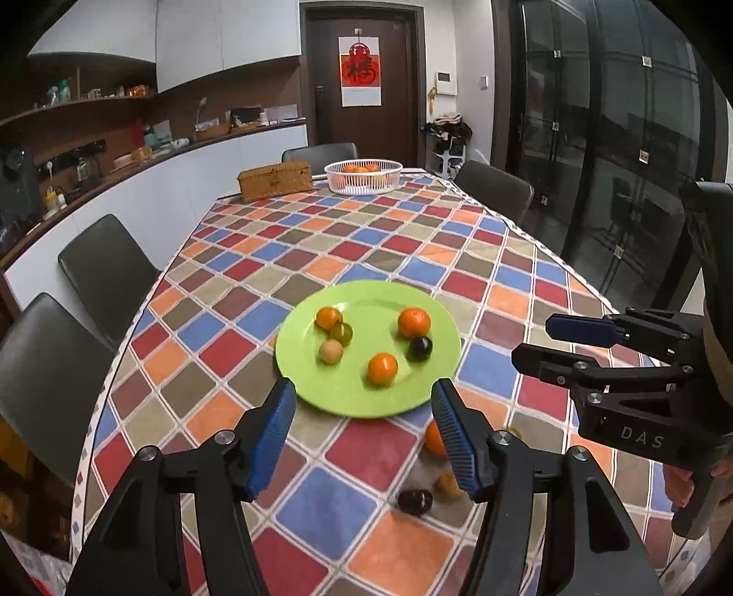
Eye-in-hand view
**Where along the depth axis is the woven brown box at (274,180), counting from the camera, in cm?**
About 83.5 cm.

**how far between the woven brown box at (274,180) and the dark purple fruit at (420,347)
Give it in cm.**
80.0 cm or so.

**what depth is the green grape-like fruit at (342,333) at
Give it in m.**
About 0.330 m from the camera.

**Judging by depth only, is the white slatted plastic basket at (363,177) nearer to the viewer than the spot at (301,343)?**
no

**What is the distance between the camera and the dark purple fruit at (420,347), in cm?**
Roughly 30.6 cm from the viewpoint.

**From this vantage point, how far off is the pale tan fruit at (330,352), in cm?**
That's 30.6 cm.

